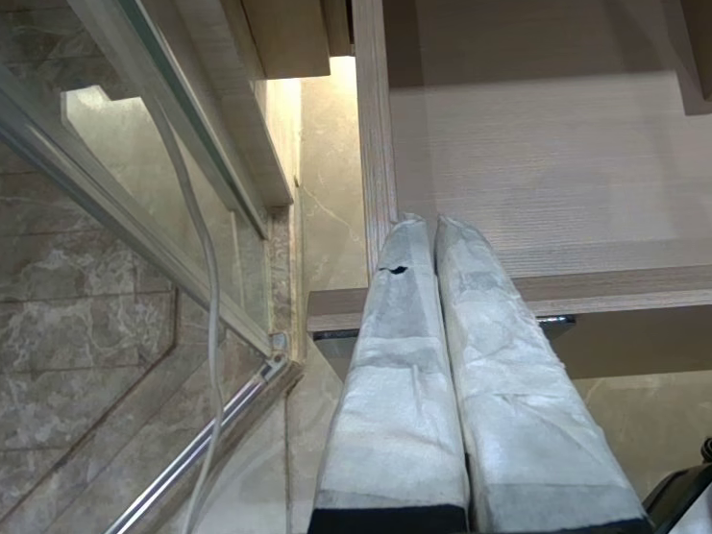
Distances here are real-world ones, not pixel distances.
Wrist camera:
The vector from the spot at pixel <269, 376> to the spot at pixel <597, 4> has a length of 18 inches.
From the lens, the spot at pixel <142, 325> is about 27 inches away.
The distance between the lens and the spot at pixel <488, 198> is 18 inches.
From the lens, the spot at pixel <311, 159> is about 30 inches away.
Of the spot at pixel <269, 376> and the spot at pixel <358, 211>, the shallower in depth is the spot at pixel <269, 376>.
The segment joining the spot at pixel <311, 159> and the spot at pixel <195, 515> has a length of 17 inches.
Seen from the camera, the spot at pixel <597, 4> lies at a depth of 20 inches.
